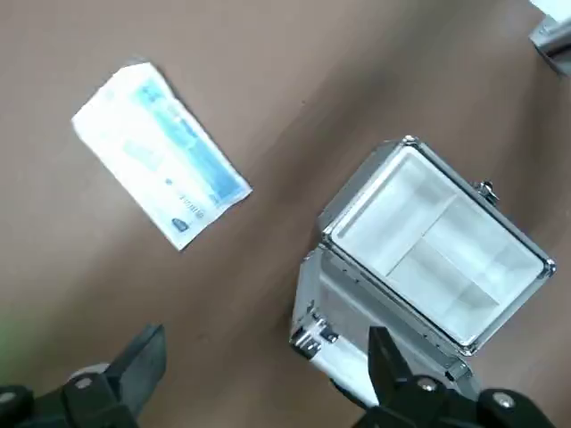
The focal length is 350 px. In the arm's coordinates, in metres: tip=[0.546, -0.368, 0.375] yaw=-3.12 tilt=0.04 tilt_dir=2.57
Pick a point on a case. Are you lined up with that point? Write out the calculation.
Case: at (417, 256)
Going straight down, the gripper lands at: (277, 215)
Error right in the image: about 0.184 m
Error up in the image: about -0.044 m
Image right, in the arm's axes = (cos(yaw), sin(yaw)) = (cos(-3.12), sin(-3.12)) = (-1.000, -0.022)
Image up, in the arm's axes = (-sin(yaw), cos(yaw)) = (0.022, -1.000)
Move = error right * image right + error up * image up = 0.184 * (-1.000, -0.022) + (-0.044) * (0.022, -1.000) = (-0.185, 0.040) m
Goal = tip + move = (0.546, -0.368) + (-0.185, 0.040) = (0.361, -0.328) m
Length of the move = sqrt((-0.185)^2 + 0.040^2) = 0.189 m
Lined up (within 0.02 m)? 0.189 >= 0.02, so no
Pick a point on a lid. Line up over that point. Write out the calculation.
Lid: at (407, 218)
Going straight down, the gripper lands at: (277, 215)
Error right in the image: about 0.169 m
Error up in the image: about 0.006 m
Image right, in the arm's axes = (cos(yaw), sin(yaw)) = (cos(-3.12), sin(-3.12)) = (-1.000, -0.022)
Image up, in the arm's axes = (-sin(yaw), cos(yaw)) = (0.022, -1.000)
Move = error right * image right + error up * image up = 0.169 * (-1.000, -0.022) + 0.006 * (0.022, -1.000) = (-0.169, -0.010) m
Goal = tip + move = (0.546, -0.368) + (-0.169, -0.010) = (0.377, -0.378) m
Length of the move = sqrt((-0.169)^2 + (-0.010)^2) = 0.169 m
Lined up to begin with (within 0.02 m)? 0.169 >= 0.02, so no
